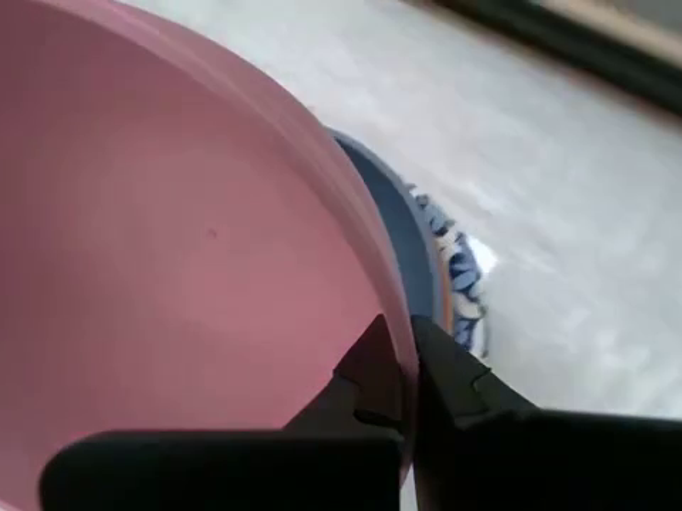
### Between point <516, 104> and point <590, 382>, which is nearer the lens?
point <590, 382>

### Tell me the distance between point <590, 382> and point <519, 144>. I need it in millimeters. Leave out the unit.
156

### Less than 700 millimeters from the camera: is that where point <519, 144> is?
yes

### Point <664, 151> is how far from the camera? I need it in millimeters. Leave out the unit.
280

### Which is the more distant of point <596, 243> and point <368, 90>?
point <368, 90>

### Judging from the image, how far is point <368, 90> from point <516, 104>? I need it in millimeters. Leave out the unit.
105

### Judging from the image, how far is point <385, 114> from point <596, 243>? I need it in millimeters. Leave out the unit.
166

